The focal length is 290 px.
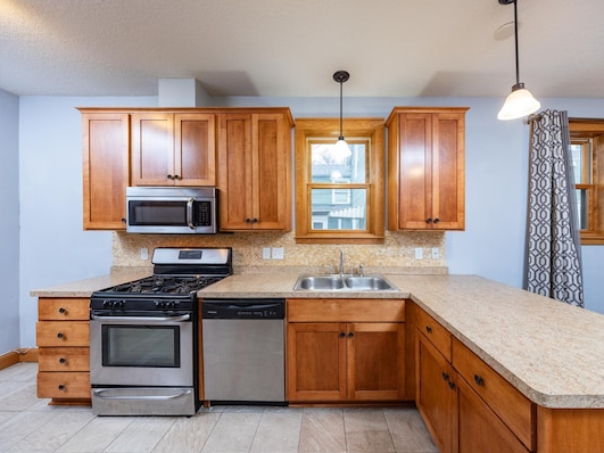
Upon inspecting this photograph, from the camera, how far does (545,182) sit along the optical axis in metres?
2.52

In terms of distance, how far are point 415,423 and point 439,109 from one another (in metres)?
2.40

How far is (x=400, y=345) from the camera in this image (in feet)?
6.72

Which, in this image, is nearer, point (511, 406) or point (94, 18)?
point (511, 406)

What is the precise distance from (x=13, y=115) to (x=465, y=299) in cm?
434

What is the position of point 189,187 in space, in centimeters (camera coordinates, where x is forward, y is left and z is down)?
(248, 94, -33)

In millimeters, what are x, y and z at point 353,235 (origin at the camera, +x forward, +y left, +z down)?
(2795, -508, 87)

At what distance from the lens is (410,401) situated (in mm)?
2077

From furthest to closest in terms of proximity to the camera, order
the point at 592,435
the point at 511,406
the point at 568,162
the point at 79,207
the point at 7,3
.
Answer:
1. the point at 79,207
2. the point at 568,162
3. the point at 7,3
4. the point at 511,406
5. the point at 592,435

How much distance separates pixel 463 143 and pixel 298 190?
4.89ft

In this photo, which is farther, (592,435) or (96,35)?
(96,35)

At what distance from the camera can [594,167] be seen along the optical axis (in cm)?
276

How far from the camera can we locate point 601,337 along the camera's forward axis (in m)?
1.12

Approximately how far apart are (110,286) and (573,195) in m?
4.01

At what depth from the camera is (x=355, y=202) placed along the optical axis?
2.92m

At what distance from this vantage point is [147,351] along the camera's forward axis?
2109mm

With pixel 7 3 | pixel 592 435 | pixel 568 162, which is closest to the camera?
pixel 592 435

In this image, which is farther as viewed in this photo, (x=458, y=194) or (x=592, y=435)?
(x=458, y=194)

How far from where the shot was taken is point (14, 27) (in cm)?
202

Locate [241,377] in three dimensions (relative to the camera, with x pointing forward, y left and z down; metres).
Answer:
(2.11, 0.43, 1.10)

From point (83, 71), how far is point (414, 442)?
3768 mm

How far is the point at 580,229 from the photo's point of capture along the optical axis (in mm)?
2776

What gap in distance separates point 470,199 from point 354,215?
1.14 m
